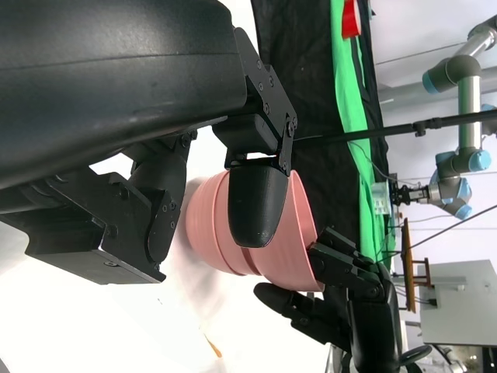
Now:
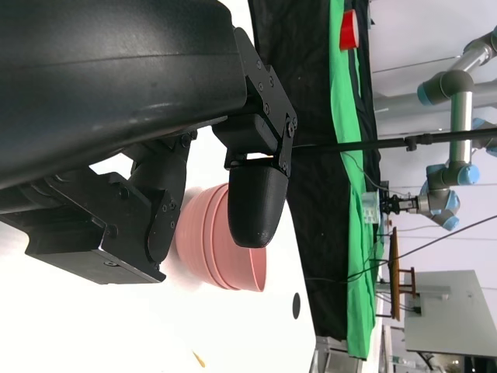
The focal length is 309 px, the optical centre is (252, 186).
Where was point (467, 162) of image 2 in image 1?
[477, 147]
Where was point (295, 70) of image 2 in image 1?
[298, 61]
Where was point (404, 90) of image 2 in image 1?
[408, 80]
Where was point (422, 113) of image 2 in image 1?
[428, 101]
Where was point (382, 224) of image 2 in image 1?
[393, 215]
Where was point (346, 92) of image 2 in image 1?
[351, 81]
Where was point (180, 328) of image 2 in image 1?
[193, 319]
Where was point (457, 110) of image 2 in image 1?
[465, 96]
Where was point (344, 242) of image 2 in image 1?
[355, 234]
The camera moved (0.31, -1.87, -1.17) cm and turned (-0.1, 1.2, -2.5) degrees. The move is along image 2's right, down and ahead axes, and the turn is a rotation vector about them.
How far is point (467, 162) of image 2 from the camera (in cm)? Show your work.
Same point in image 1: (477, 147)
Lens distortion: small
Corrected for the turn = (477, 147) rotated by (0.1, -1.2, 2.5) degrees = (469, 157)
Parallax in y = 157 − 162 = -5 px, too small to triangulate
Depth ≈ 122.4 cm
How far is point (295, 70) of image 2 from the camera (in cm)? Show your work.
Same point in image 1: (298, 61)
Lens distortion: small
Corrected for the turn = (298, 61) rotated by (0.1, -1.2, 2.5) degrees = (297, 63)
Parallax in y = 63 − 70 = -7 px, too small to triangulate
Depth ≈ 97.9 cm
